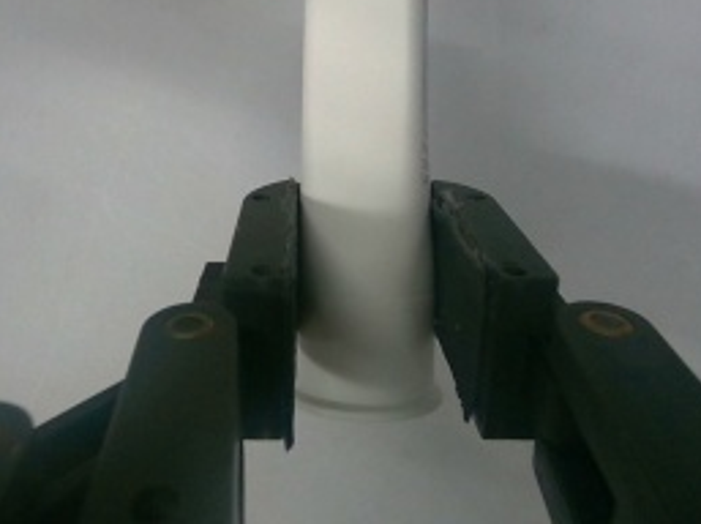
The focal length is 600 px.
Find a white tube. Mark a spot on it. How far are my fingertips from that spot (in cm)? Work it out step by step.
Where the fingertips would meet: at (359, 230), depth ≈ 11.2 cm
White tube: at (364, 129), depth ≈ 8.1 cm
Ahead = object depth - fingertip depth = 8.1 - 11.2 = -3.1 cm
Right of the fingertips ≈ -0.2 cm
Down from the fingertips ≈ -1.6 cm
Straight-line distance = √(ahead² + right² + down²) = √((-3.1)² + (-0.2)² + (-1.6)²) = 3.5 cm
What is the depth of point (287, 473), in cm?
14.6
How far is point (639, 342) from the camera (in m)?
0.06
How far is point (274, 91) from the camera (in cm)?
15.3
